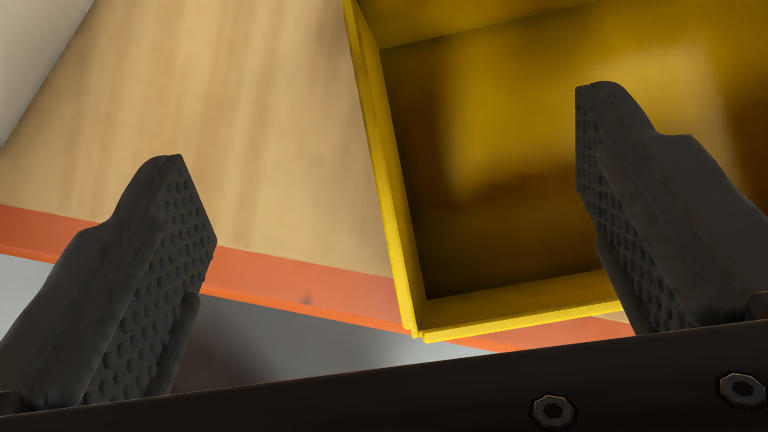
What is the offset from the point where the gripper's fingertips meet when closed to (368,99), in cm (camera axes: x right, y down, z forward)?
(-0.4, -2.2, 2.6)

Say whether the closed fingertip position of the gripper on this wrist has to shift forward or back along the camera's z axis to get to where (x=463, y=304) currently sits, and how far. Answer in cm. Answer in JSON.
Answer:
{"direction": "forward", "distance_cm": 6.0}

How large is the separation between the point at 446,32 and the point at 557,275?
0.342 feet

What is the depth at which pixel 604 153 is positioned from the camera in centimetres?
11.6

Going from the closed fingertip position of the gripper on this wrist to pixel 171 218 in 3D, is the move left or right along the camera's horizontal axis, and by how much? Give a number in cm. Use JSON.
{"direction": "left", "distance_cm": 4.8}

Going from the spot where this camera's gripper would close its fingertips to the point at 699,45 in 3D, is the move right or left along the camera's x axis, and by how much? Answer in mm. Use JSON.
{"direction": "right", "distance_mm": 120}

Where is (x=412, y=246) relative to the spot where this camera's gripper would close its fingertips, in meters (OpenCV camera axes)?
(0.011, 0.023, 0.069)

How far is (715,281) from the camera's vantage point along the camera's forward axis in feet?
0.274

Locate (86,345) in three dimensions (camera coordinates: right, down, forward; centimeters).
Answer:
(-4.8, 2.1, 9.8)

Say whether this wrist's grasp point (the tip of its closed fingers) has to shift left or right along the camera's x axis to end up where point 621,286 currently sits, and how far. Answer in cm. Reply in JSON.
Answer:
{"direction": "right", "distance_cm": 4.6}

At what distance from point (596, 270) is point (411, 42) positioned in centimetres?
11.5

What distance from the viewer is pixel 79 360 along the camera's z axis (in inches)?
3.76

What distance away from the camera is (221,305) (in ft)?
2.713

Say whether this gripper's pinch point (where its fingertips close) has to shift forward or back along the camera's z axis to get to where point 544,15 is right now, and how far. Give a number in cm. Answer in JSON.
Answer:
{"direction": "forward", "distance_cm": 8.4}

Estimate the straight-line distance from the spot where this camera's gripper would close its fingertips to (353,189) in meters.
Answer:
0.098

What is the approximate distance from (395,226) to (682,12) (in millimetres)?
147

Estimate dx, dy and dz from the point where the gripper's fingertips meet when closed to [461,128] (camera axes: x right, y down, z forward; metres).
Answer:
(0.031, -0.023, 0.088)

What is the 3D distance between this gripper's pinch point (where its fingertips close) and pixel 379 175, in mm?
25

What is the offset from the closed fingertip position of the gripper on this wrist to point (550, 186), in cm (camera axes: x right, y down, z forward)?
(6.5, 0.0, 8.4)

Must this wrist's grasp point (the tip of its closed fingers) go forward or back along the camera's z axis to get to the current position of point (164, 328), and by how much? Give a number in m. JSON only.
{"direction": "back", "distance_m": 0.025}
